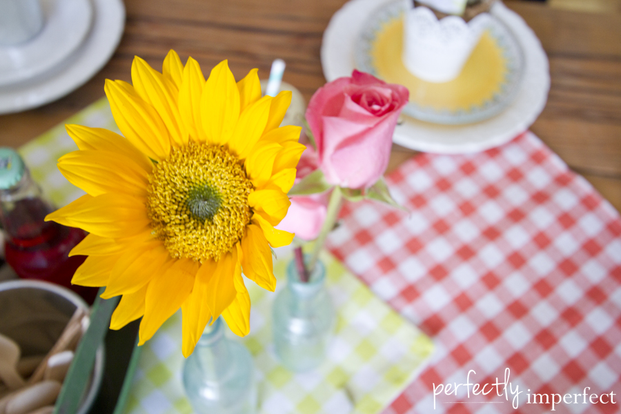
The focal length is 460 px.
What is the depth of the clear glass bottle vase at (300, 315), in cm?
46.1
